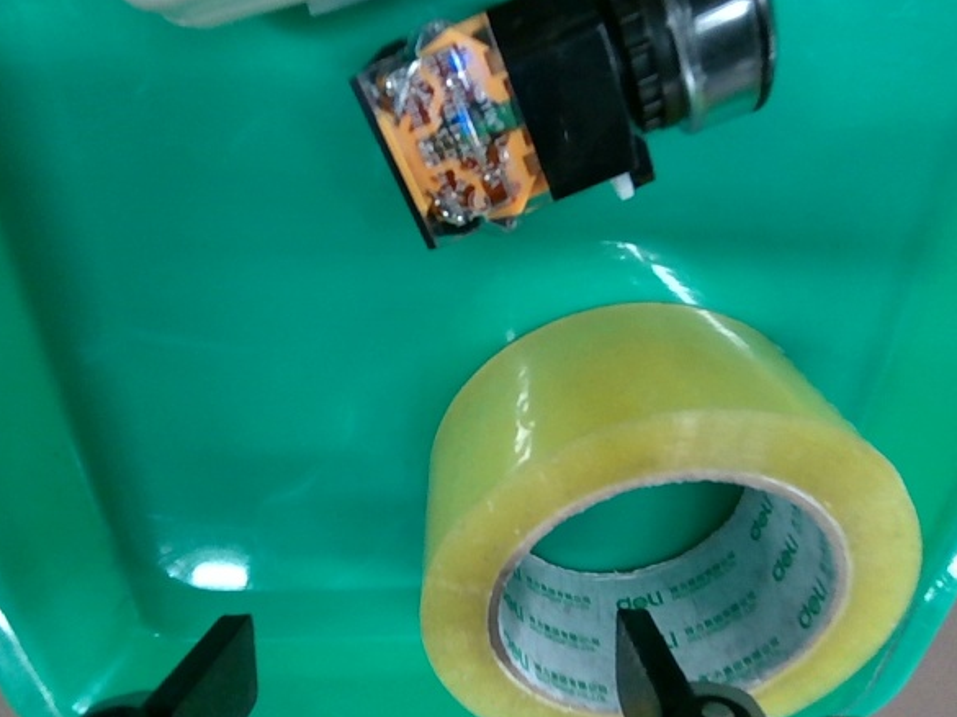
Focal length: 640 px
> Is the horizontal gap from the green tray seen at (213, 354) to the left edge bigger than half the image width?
no
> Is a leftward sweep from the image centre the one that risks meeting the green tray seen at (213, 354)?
yes
